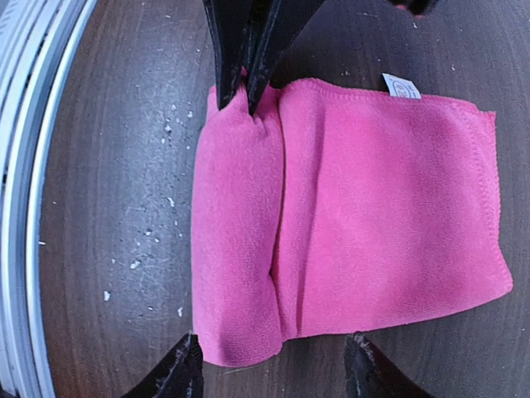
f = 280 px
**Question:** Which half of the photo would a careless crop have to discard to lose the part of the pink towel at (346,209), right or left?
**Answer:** right

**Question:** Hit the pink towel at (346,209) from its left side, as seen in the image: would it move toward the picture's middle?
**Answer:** no

